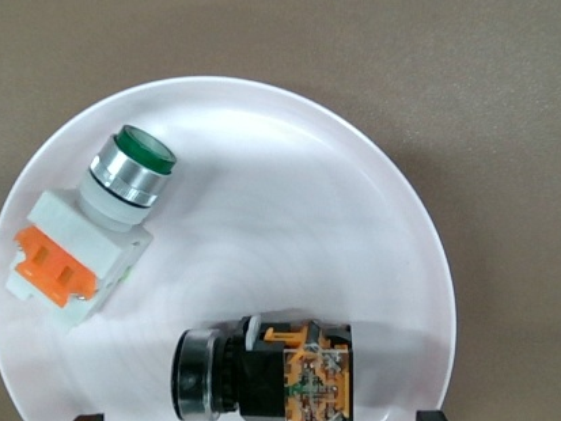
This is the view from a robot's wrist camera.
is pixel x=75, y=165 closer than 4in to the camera No.
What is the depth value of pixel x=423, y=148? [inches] 7.8in.
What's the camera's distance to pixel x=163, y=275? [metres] 0.220m.
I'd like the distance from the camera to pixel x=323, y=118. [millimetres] 191mm.
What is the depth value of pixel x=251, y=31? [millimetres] 203mm.
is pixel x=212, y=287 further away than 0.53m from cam No.
